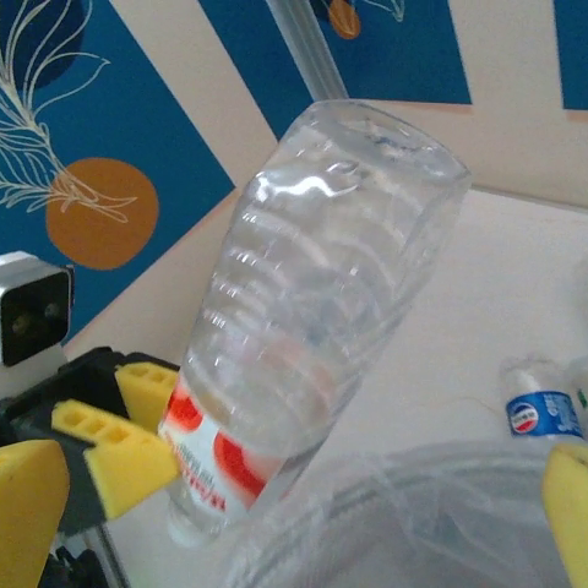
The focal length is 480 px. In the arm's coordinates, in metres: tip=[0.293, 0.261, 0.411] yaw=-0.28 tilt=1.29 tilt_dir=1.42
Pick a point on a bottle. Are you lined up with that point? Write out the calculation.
Bottle: at (312, 294)
Going straight down, the gripper lands: below the picture
Error right in the picture ≈ -0.005 m
Error up in the picture ≈ 0.066 m
Picture right, in the arm's axes = (cos(yaw), sin(yaw)) = (cos(-0.28), sin(-0.28)) = (0.961, -0.276)
Picture up, in the arm's axes = (-sin(yaw), cos(yaw)) = (0.276, 0.961)
Move = error right × picture right + error up × picture up = -0.005 × (0.961, -0.276) + 0.066 × (0.276, 0.961) = (0.013, 0.065) m
Target = tip + move = (0.293, 0.261) + (0.013, 0.065) = (0.306, 0.326) m
Length of the move = √(0.013² + 0.065²) = 0.066 m
Lined up (within 0.02 m)? 0.066 ≥ 0.02, so no
